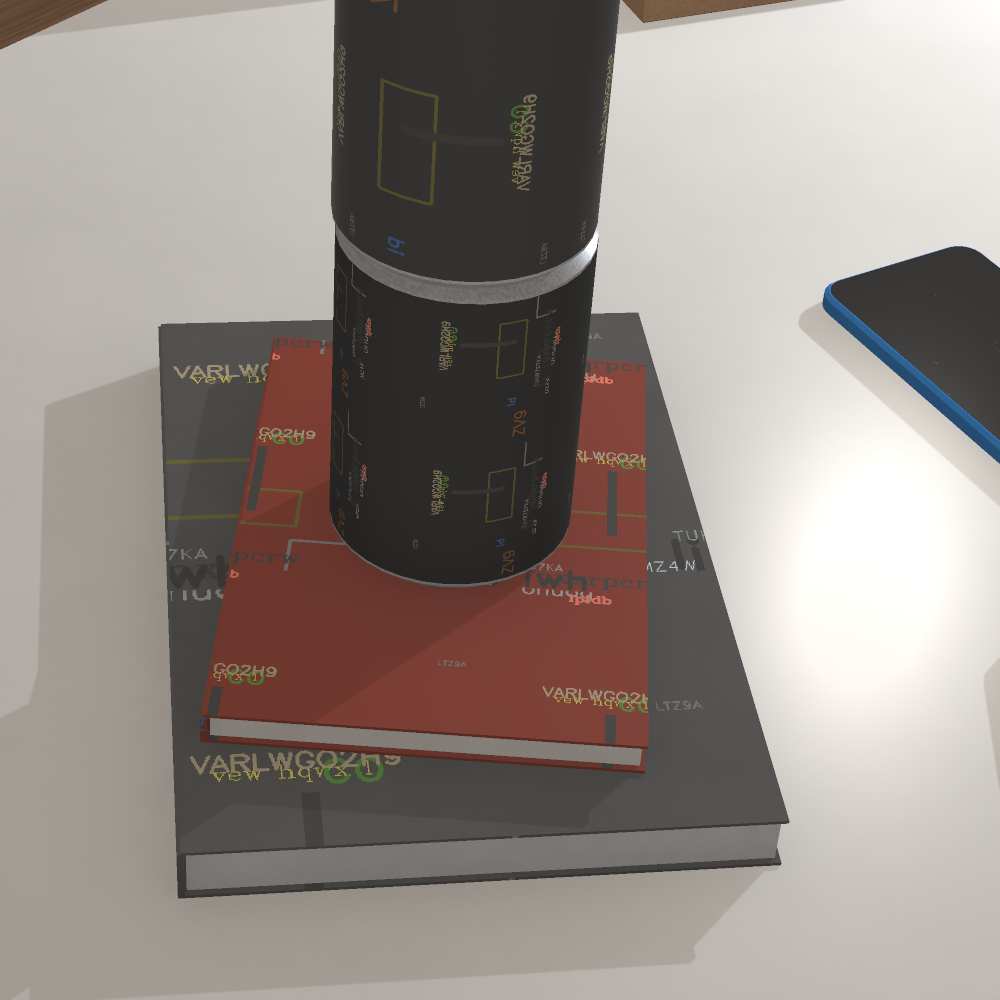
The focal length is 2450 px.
**Question:** i need the depth for the point at x=391, y=692
I need it in cm.
**Answer:** Looks like 69.2 centimetres.

**Question:** I'd like the distance from the camera to the book seen at x=426, y=647. I need it in cm.
**Answer:** 70.8 centimetres from the camera.

**Question:** Which is closer: the point at x=320, y=330, the point at x=765, y=752?
**Answer:** The point at x=765, y=752 is closer.

**Question:** Please compute the straight-line distance between the book seen at x=426, y=647 and the can seen at x=456, y=419. I need it in cm.
**Answer:** Close to 7.0 centimetres.

**Question:** Length of the straight line joining the point at x=422, y=588 and the point at x=571, y=655 in cm?
**Answer:** About 5.1 centimetres.

**Question:** Next, the distance between the point at x=961, y=653 and the point at x=320, y=330. I need it in cm.
**Answer:** They're about 24.6 centimetres apart.

**Question:** Say how far the point at x=391, y=692 is from the point at x=765, y=752. I need it in cm.
**Answer:** ~10.8 centimetres

